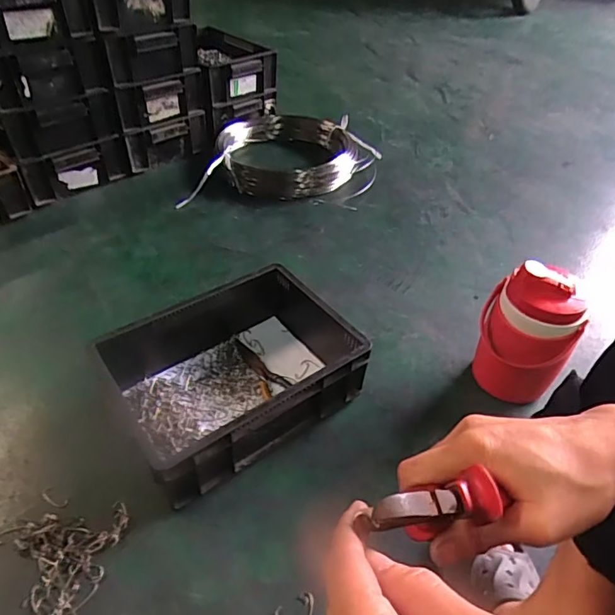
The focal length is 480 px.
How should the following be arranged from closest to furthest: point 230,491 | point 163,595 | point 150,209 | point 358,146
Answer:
point 163,595
point 230,491
point 150,209
point 358,146

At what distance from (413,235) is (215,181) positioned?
0.498m

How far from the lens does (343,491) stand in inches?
25.82

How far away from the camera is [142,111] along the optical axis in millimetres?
1198

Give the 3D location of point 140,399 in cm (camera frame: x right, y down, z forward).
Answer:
(-24.9, 13.8, 71.8)

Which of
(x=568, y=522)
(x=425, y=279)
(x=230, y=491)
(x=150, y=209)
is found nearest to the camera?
(x=568, y=522)

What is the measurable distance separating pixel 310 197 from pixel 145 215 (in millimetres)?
404

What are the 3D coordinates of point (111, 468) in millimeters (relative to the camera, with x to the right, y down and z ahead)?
(-271, 223, 666)

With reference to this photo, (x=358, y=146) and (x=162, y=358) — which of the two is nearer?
(x=162, y=358)

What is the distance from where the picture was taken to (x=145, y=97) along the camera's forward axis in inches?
46.75

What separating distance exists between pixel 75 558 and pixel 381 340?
549 mm

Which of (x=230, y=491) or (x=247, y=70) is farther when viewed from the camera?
(x=247, y=70)

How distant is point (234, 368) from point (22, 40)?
0.777 meters

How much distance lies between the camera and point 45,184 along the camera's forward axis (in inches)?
43.86

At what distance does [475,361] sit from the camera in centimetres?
79.5

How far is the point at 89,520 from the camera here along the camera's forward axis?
0.607m

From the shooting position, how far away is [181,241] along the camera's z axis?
40.34 inches

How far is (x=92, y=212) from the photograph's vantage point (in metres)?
1.151

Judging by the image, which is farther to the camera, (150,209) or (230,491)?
(150,209)

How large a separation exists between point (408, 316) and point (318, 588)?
0.497 m

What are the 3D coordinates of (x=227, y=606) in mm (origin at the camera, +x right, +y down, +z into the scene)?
(-89, 335, 538)

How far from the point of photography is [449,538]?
243mm

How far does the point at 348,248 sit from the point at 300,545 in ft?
2.080
